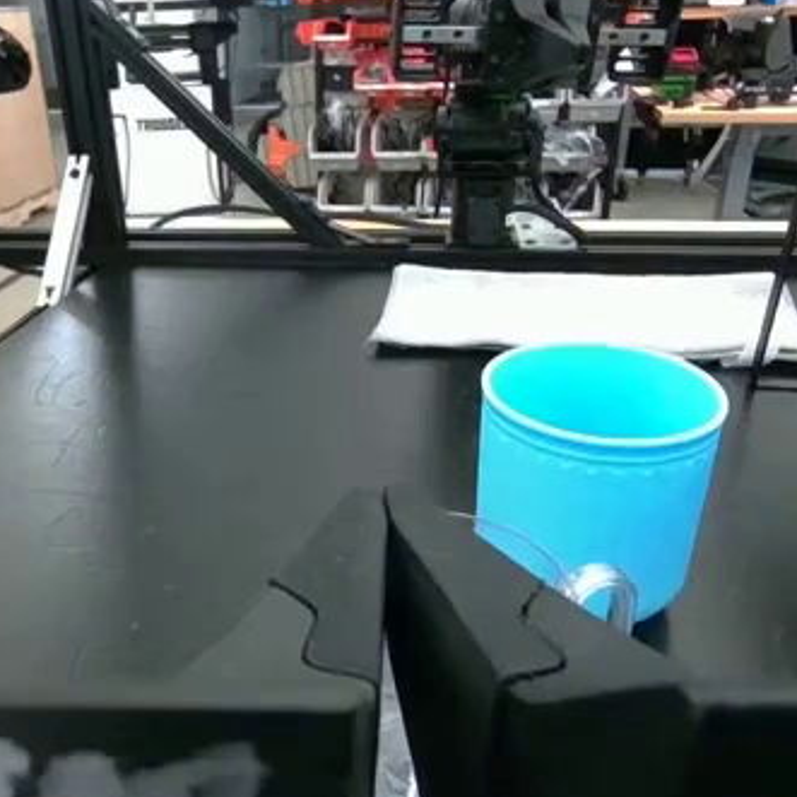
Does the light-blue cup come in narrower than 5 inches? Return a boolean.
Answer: True
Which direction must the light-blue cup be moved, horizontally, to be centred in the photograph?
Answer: left
